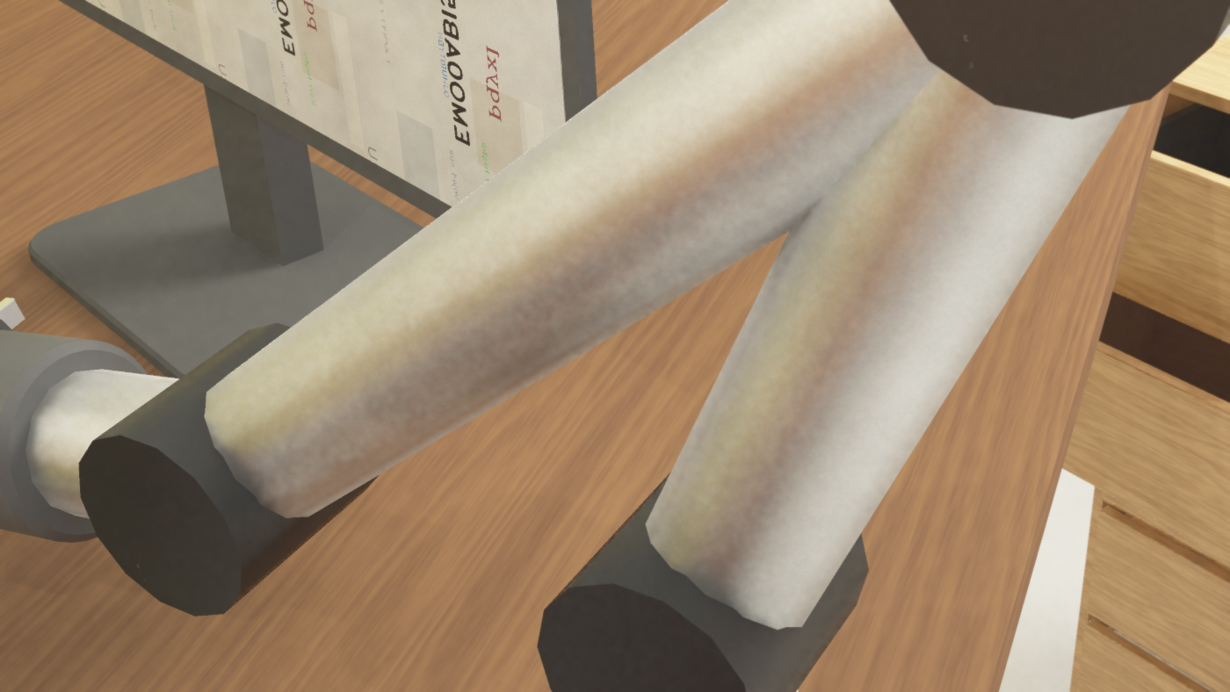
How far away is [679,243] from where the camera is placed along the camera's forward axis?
36.8cm

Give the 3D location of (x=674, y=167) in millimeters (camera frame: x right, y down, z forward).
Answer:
(12, -37, 356)

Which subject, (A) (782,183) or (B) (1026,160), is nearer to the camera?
(B) (1026,160)

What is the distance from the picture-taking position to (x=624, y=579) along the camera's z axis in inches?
16.45

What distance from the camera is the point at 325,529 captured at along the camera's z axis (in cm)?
71.6

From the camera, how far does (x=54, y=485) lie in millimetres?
539

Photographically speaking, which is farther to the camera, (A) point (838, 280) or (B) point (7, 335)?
(B) point (7, 335)

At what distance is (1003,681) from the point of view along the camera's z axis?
1.806 m

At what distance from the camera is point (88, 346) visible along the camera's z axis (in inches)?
22.07

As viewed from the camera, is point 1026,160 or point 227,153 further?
point 227,153

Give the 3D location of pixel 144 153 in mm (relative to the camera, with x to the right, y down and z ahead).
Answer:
(-288, -118, 1046)

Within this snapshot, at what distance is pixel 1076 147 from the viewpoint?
321mm

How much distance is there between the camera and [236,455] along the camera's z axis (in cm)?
48.0

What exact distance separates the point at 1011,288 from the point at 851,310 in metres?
0.033

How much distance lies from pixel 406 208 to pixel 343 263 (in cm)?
8.4

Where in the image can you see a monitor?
(344, 97)

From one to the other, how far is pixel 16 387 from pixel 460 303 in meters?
0.204

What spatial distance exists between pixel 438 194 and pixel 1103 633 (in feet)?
3.763
